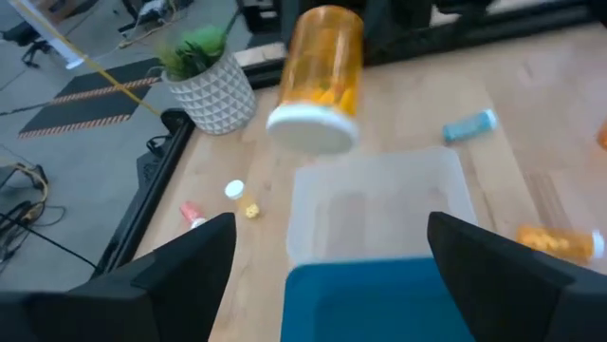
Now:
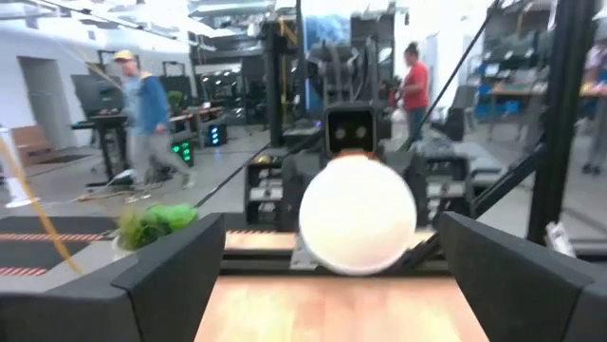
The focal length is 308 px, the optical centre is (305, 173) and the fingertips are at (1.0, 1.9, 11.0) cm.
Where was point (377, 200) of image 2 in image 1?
out of view
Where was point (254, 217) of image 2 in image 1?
[257, 24]
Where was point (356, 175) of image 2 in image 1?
out of view
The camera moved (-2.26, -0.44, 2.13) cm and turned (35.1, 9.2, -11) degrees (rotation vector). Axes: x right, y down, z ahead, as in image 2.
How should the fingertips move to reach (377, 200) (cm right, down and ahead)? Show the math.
Same point in image 1: out of view, so can't triangulate
Depth ~ 11.3 cm
Right of the camera = (x - centre x) * depth / focal length = (377 - 305) * 11.3 / 308 = 2.6 cm
Down from the camera = (y - centre y) * depth / focal length = (200 - 173) * 11.3 / 308 = 1.0 cm
Offset = (right, down, depth) - fingertips = (2.6, 1.0, 11.3) - (1.0, 1.9, 11.0) = (1.6, -0.9, 0.3) cm
Between the fingers? maybe
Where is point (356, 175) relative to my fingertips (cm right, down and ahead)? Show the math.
Same point in image 1: out of view, so can't triangulate
Depth ~ 11.5 cm
Right of the camera = (x - centre x) * depth / focal length = (356 - 305) * 11.5 / 308 = 1.9 cm
Down from the camera = (y - centre y) * depth / focal length = (175 - 173) * 11.5 / 308 = 0.1 cm
Offset = (right, down, depth) - fingertips = (1.9, 0.1, 11.5) - (1.0, 1.9, 11.0) = (0.9, -1.8, 0.5) cm
Between the fingers? maybe
